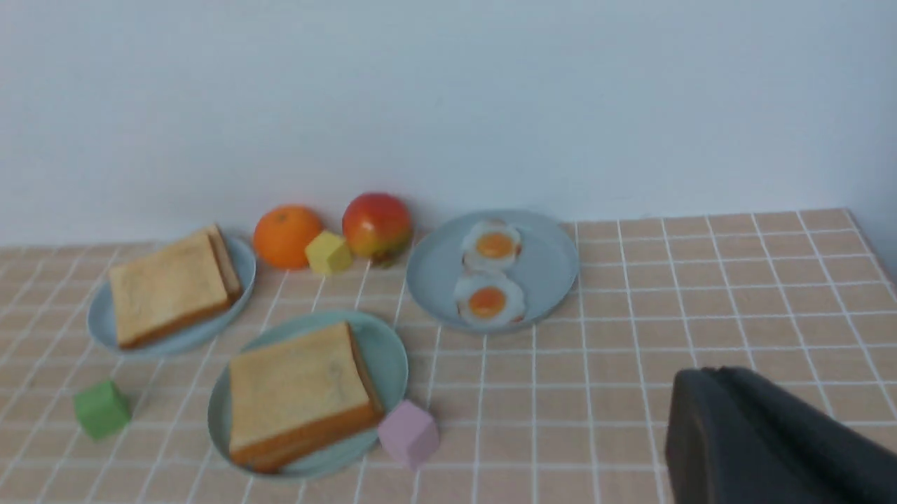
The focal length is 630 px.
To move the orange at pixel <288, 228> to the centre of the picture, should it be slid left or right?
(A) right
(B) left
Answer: A
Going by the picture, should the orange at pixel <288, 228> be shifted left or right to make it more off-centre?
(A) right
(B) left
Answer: B
